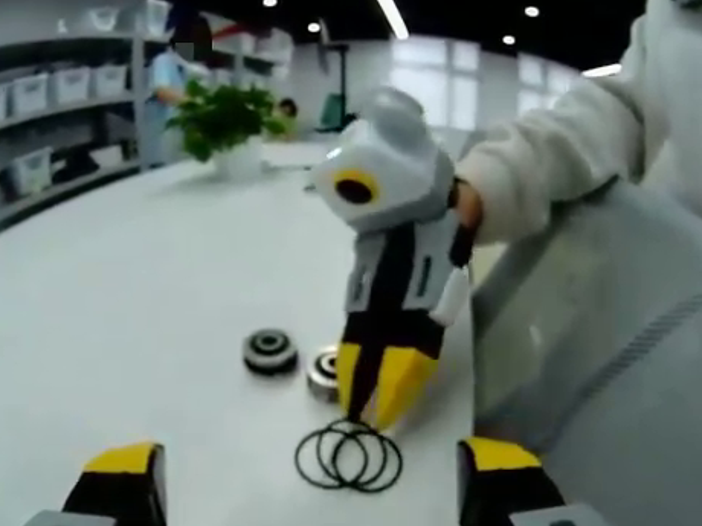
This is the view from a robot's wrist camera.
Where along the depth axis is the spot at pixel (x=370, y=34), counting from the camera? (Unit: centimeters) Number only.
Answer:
397.4
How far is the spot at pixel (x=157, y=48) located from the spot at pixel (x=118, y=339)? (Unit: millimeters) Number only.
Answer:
2917
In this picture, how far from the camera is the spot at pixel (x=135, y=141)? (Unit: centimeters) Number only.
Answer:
227.5
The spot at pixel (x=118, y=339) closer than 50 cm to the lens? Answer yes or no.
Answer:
yes
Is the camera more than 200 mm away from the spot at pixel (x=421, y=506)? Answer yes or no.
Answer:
no
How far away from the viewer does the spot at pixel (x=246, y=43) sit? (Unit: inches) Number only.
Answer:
114.1
